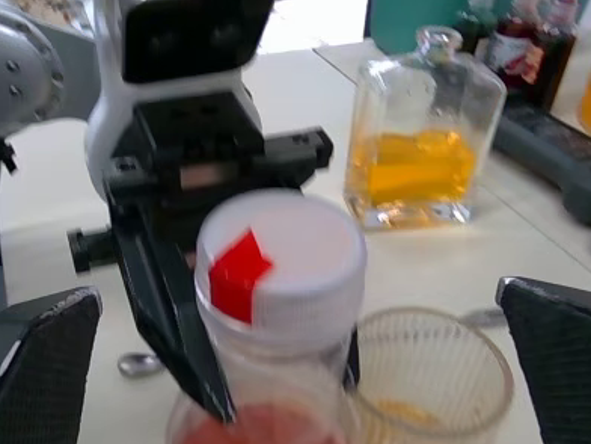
Question: I'm trying to figure out which is smaller in real life, the white cap at <279, 274> or the little yellow liquid. Which is it?
Answer: The white cap.

Question: From what you can see on screen, is the white cap at <279, 274> up or down from the little yellow liquid?
Answer: Down.

Question: On the image's horizontal axis, does the white cap at <279, 274> fall left or right of the little yellow liquid?
Answer: Left.

Question: i need to know: does the little yellow liquid go farther from the camera or closer to the camera when it's moved to the white cap at <279, 274>?
Answer: Closer.

